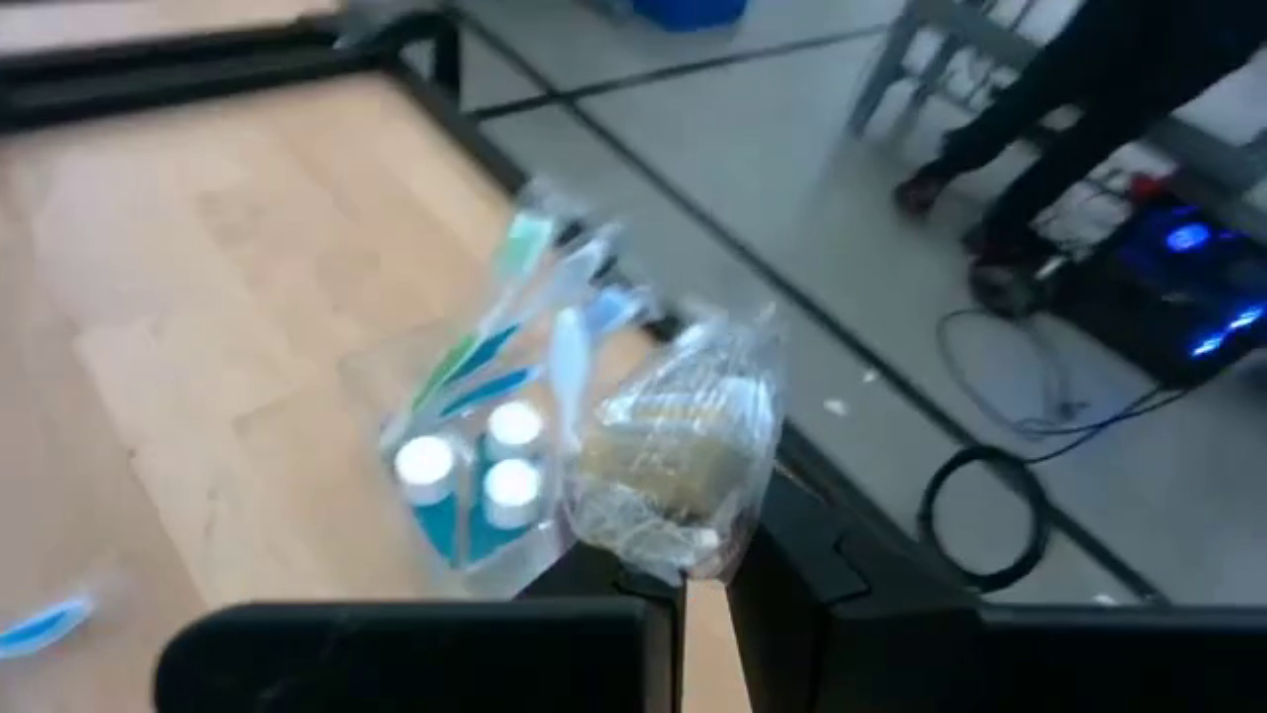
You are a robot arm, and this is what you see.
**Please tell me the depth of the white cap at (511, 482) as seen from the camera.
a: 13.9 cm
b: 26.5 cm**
b

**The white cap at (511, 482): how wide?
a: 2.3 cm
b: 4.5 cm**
a

